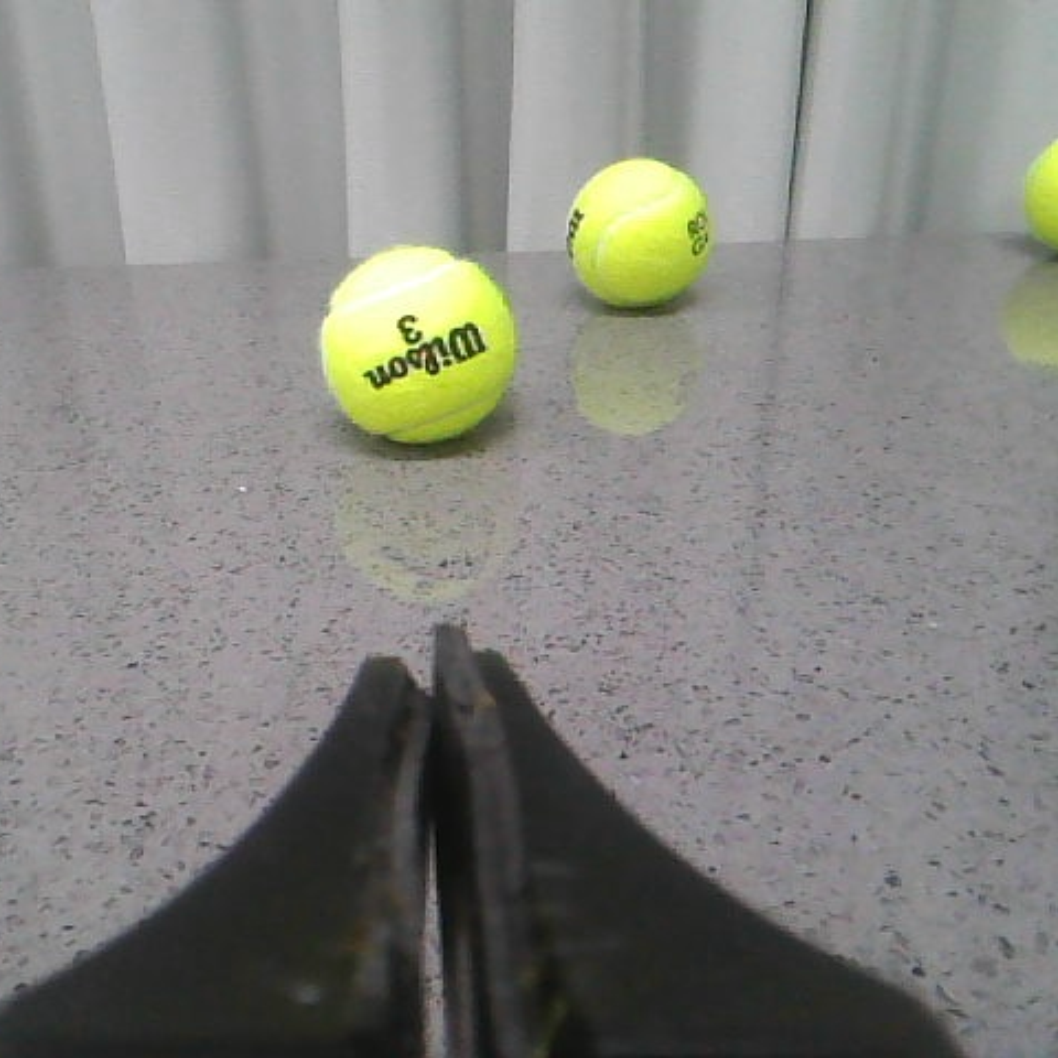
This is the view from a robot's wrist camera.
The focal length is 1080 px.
(1) Before I do anything, I need to know how wide the ball at [638, 221] is.
(A) 0.067 metres
(B) 0.141 metres
Solution: (A) 0.067 metres
(2) Work out how far the ball at [638, 221] is from the camera's viewpoint.
(A) 0.894 metres
(B) 0.276 metres
(C) 0.496 metres
Solution: (C) 0.496 metres
